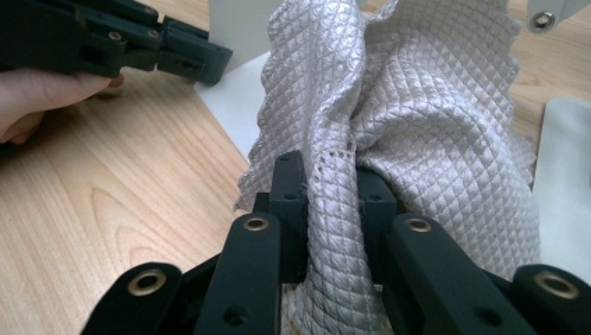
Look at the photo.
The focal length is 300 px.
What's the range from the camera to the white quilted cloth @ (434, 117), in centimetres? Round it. 8
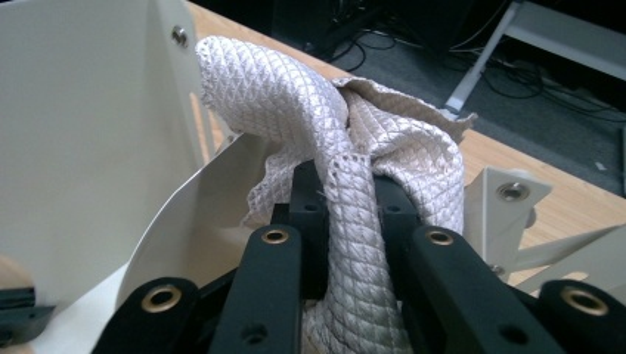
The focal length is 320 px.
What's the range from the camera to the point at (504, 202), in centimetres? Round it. 11
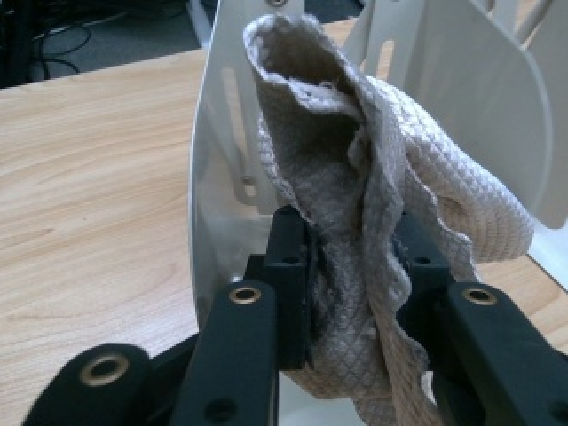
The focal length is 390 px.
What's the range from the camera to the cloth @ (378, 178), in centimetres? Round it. 8
